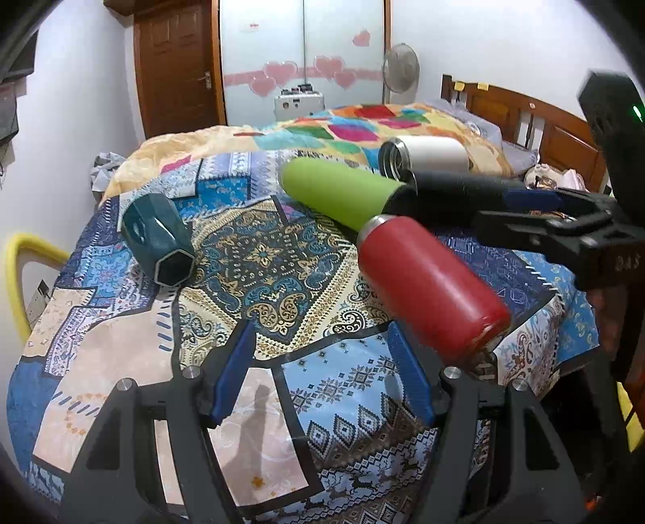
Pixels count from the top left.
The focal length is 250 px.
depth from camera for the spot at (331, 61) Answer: Approximately 163.6 cm.
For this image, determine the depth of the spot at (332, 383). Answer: Roughly 13.5 cm from the viewpoint.
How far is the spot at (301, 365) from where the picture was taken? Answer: The camera is 14.7 cm from the spot at (301, 365).
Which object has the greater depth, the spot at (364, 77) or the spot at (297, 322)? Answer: The spot at (364, 77), by depth.
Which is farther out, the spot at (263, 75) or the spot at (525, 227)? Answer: The spot at (263, 75).
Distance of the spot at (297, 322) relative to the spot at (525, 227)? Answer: 15.7 cm or so.
